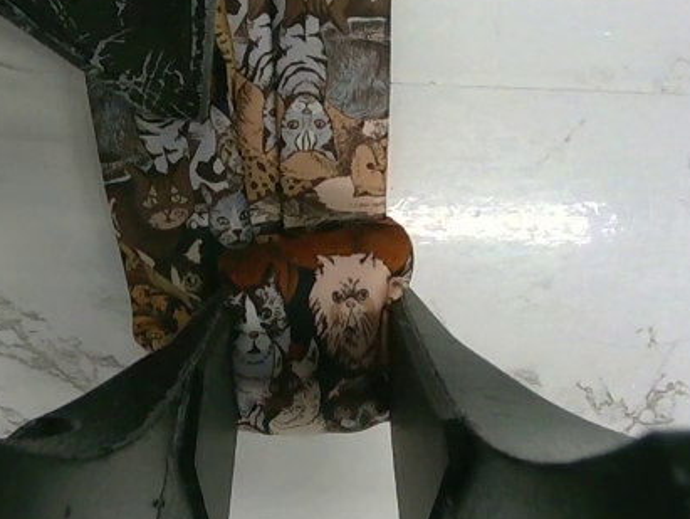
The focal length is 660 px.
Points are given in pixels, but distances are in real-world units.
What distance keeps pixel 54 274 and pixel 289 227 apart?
0.193 feet

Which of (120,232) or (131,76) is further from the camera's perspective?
(120,232)

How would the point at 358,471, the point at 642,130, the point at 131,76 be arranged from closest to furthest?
1. the point at 131,76
2. the point at 642,130
3. the point at 358,471

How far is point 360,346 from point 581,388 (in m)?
0.079

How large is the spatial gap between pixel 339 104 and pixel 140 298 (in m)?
0.064

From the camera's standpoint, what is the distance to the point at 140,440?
68 mm

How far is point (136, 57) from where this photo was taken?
0.347 feet

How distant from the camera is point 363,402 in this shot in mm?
138

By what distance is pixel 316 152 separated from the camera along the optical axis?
145mm

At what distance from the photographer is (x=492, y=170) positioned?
0.519 feet

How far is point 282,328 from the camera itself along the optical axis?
0.131m

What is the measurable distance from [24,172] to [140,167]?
0.029 m

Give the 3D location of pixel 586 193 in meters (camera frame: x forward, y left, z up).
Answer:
(0.162, -0.059, 0.016)

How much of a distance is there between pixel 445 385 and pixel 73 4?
0.077 m

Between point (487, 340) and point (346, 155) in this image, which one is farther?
point (487, 340)

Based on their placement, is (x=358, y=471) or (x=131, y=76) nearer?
(x=131, y=76)

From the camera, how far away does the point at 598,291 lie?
0.171 meters

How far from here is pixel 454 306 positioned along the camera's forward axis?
6.65 inches

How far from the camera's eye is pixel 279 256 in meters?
0.130

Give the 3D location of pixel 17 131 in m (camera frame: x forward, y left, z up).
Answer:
(0.144, 0.074, 0.029)

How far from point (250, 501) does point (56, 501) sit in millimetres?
143

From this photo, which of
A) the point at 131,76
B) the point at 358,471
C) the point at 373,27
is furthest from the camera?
the point at 358,471

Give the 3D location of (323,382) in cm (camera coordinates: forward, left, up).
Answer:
(13.5, 0.5, -2.5)
